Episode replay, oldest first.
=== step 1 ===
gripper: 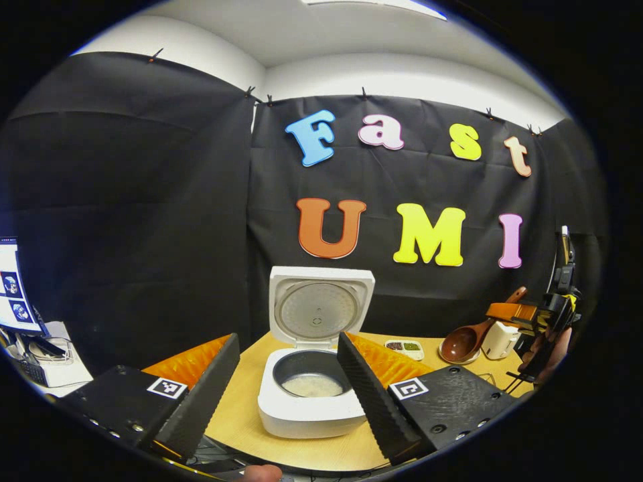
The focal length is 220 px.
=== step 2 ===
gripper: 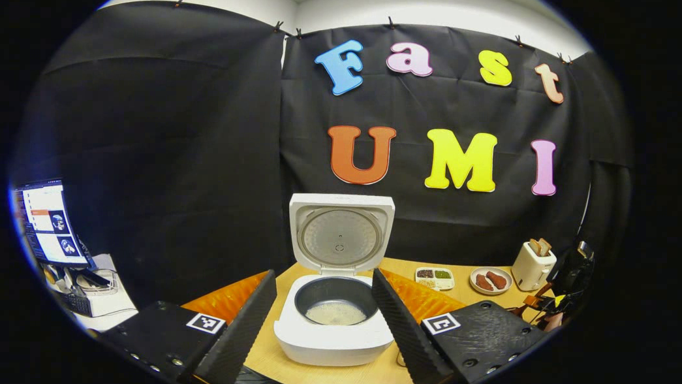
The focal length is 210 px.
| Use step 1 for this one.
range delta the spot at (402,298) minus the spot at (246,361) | 332 mm |
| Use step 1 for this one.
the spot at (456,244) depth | 814 mm |
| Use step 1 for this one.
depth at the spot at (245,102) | 854 mm |
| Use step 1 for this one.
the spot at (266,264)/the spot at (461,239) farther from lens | the spot at (266,264) |
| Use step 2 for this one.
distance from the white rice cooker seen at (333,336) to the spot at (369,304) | 193 mm |
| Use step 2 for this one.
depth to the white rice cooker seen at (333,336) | 268 mm |
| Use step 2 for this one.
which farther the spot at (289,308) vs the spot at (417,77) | the spot at (417,77) |
